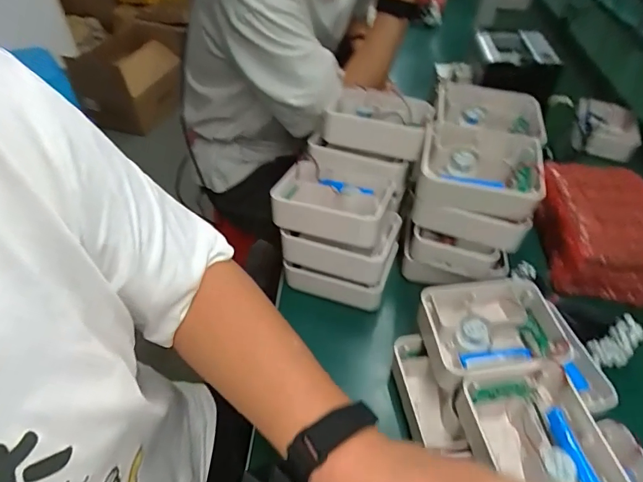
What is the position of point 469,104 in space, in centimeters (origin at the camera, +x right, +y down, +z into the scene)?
(19.1, -17.6, 55.1)

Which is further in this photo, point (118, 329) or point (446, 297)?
point (446, 297)

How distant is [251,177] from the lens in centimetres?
91.0

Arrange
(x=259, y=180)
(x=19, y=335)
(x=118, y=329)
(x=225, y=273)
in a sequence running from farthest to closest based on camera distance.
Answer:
(x=259, y=180) > (x=225, y=273) > (x=118, y=329) > (x=19, y=335)

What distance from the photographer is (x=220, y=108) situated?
85.5cm

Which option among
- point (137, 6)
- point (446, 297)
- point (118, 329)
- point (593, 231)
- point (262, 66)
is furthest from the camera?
point (137, 6)

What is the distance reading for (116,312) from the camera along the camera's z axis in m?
0.29

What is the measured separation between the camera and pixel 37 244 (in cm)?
22.5

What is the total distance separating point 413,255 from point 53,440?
40.5cm

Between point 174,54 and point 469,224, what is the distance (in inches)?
87.38

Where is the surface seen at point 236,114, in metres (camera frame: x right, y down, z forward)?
(-0.165, -0.248, 0.845)

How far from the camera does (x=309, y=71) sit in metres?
0.68

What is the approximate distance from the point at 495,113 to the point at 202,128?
0.60 meters

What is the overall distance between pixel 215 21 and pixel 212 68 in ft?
0.40

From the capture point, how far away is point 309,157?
1.796 ft

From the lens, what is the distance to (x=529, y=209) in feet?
1.46

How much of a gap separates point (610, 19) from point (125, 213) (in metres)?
1.38

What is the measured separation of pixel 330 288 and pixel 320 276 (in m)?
0.02

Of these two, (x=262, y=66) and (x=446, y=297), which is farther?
(x=262, y=66)

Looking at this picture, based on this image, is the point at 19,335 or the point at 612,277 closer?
the point at 19,335

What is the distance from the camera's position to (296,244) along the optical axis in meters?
0.50

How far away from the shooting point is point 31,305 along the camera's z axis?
0.22 metres

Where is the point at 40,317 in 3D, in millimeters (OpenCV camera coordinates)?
(-147, 40, 228)
